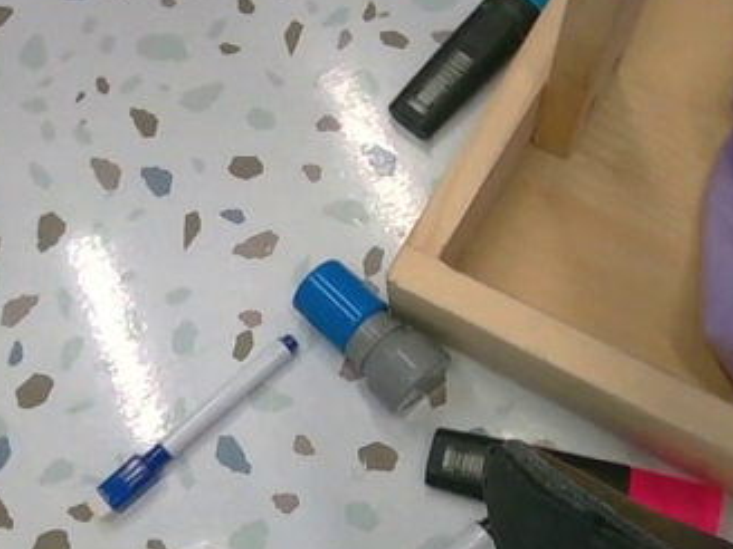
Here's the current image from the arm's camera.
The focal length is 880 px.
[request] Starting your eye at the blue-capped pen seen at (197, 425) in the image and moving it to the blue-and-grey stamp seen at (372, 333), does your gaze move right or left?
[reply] right
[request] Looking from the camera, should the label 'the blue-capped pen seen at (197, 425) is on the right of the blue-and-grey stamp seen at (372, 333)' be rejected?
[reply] yes
